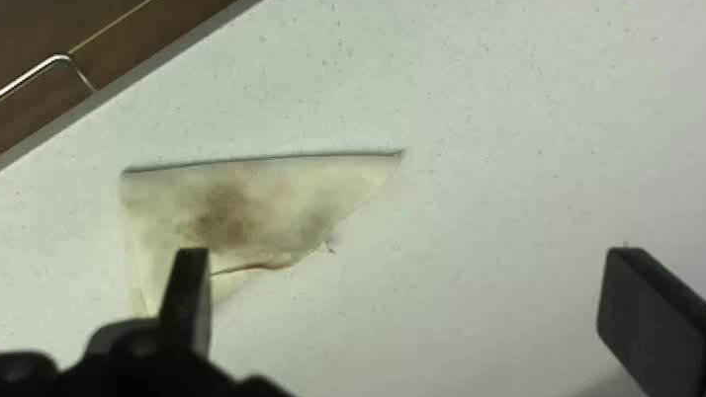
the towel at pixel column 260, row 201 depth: 53.6 cm.
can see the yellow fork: No.
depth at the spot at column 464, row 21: 53.7 cm.
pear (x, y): Pear not found.
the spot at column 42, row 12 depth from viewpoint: 76.8 cm.
